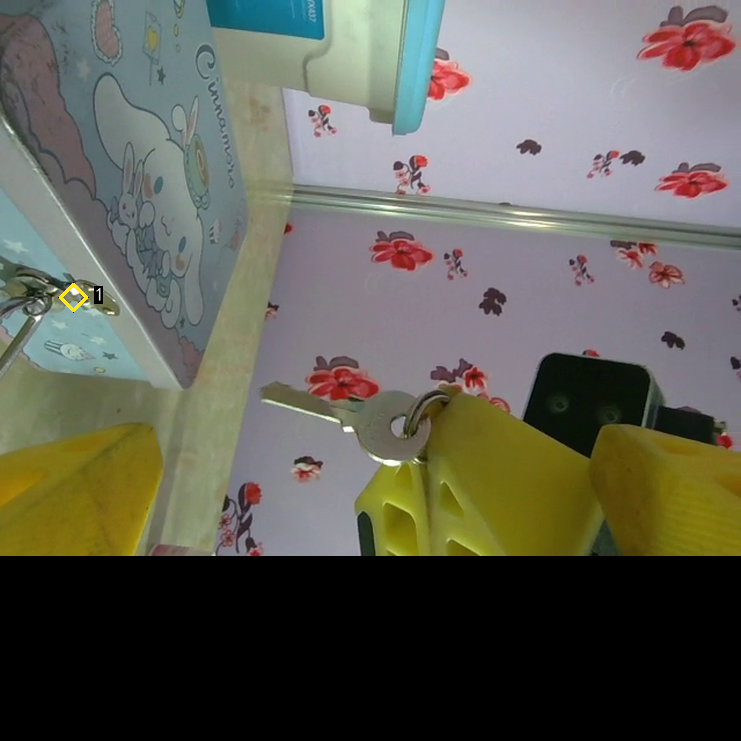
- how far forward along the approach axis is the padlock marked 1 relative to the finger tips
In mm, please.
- Roughly 66 mm.
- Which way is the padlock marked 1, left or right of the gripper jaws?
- Left.
